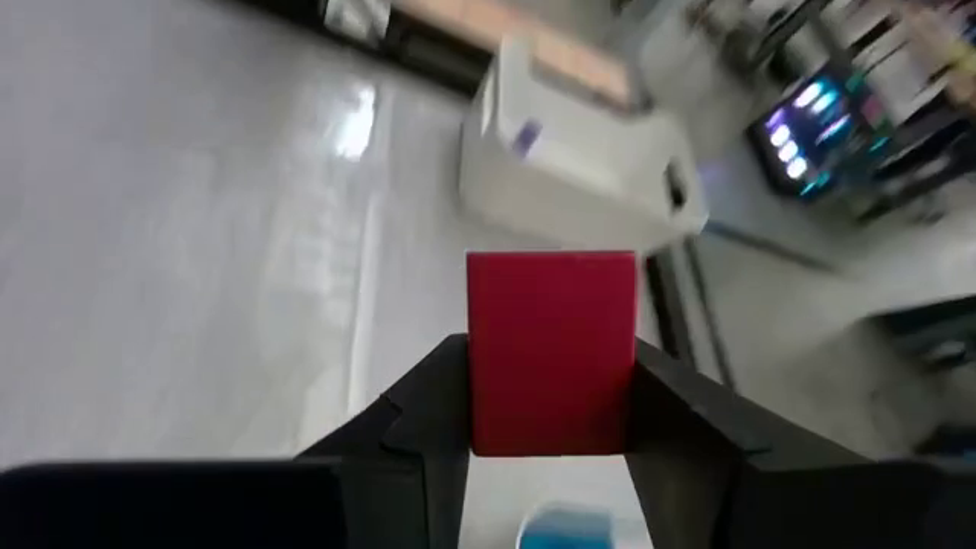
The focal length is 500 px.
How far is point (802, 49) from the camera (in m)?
2.635
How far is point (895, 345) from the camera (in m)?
2.054
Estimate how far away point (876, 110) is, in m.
2.076
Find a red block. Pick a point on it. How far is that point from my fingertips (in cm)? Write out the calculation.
Where the fingertips would meet: at (534, 359), depth: about 10.9 cm
Red block: at (551, 299), depth: about 8.9 cm
Forward = object depth - fingertip depth = 8.9 - 10.9 = -2.0 cm
Right of the fingertips: about 0.1 cm
Down from the fingertips: about -1.4 cm
Straight-line distance = sqrt(forward^2 + right^2 + down^2) = sqrt((-2.0)^2 + 0.1^2 + (-1.4)^2) = 2.4 cm
